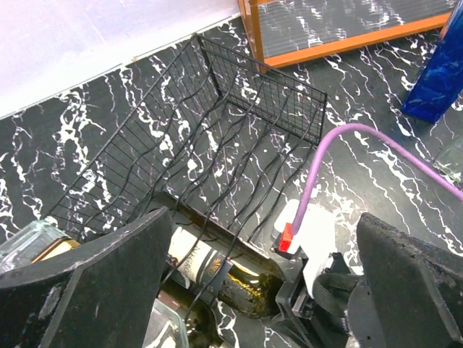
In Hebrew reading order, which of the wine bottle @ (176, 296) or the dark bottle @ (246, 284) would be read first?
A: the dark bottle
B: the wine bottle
A: the dark bottle
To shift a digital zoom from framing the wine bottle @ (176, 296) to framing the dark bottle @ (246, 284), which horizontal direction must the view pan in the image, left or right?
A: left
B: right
B: right
